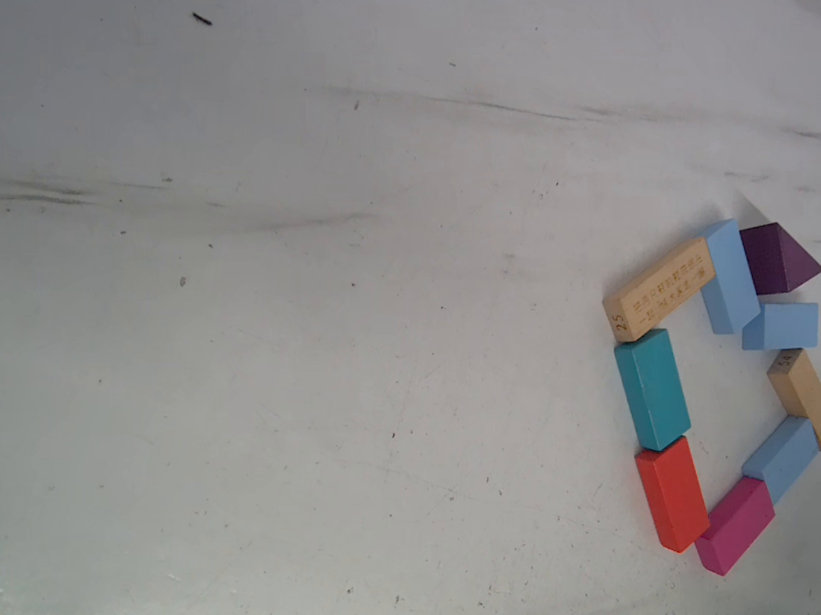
**Measure longest side of the red block. Measure in centimetres.**
6 centimeters

**Width of the purple triangle greater than 2 centimeters? (yes/no)**
yes

**what is distance of the red block to the camera
Measure in centimetres.**
30 centimeters

**Tell me the width of the red block in the real world. Measure in centimetres.**
3 centimeters

